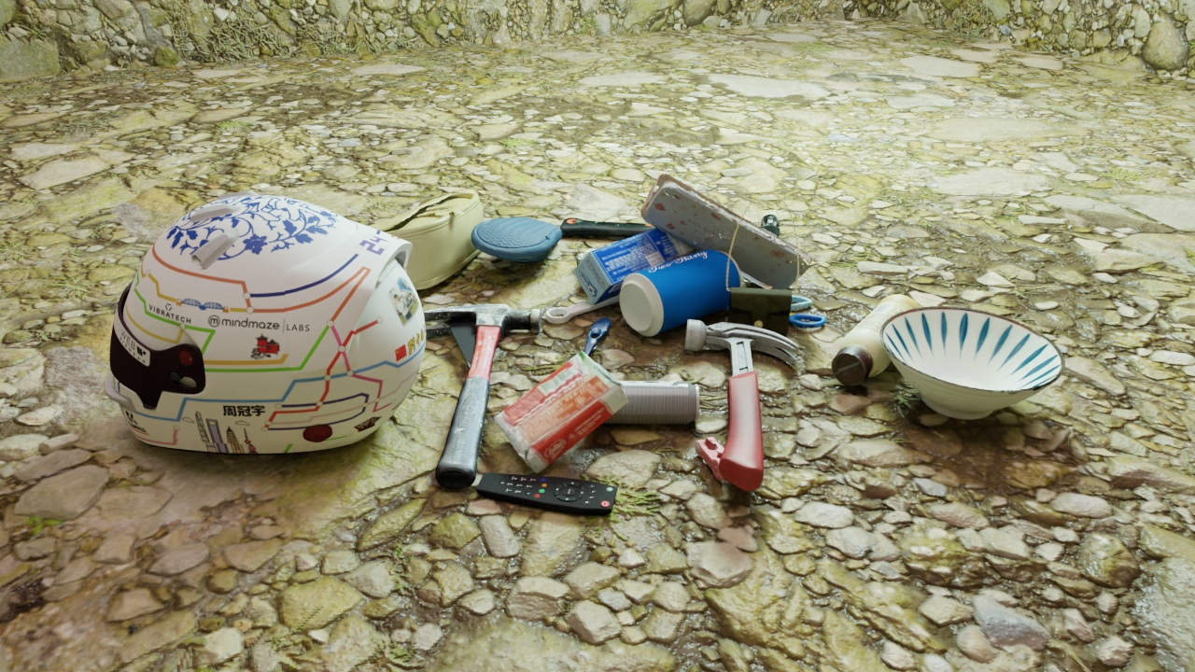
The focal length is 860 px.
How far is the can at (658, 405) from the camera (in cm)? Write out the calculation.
Edge pixels: (609, 417), (696, 418)
True span parallel to the image plane ≈ 8.8 cm
Apparent span = √((696 - 609)² + (418 - 417)²) = 87 px
Distance = focal length · true span / apparent span = 860 · 8.8 / 87 = 87.0 cm
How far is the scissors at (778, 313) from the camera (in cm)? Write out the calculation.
Edge pixels: (729, 299), (825, 321)
True span parallel to the image plane ≈ 12.6 cm
Apparent span = √((825 - 729)² + (321 - 299)²) = 98 px
Distance = focal length · true span / apparent span = 860 · 12.6 / 98 = 110.6 cm
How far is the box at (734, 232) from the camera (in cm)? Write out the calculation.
Edge pixels: (649, 193), (798, 276)
True span parallel to the image plane ≈ 22.4 cm
Apparent span = √((798 - 649)² + (276 - 193)²) = 171 px
Distance = focal length · true span / apparent span = 860 · 22.4 / 171 = 112.7 cm
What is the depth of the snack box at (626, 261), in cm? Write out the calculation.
Edge pixels: (589, 302), (691, 247)
True span parallel to the image plane ≈ 15.4 cm
Apparent span = √((691 - 589)² + (302 - 247)²) = 116 px
Distance = focal length · true span / apparent span = 860 · 15.4 / 116 = 114.2 cm
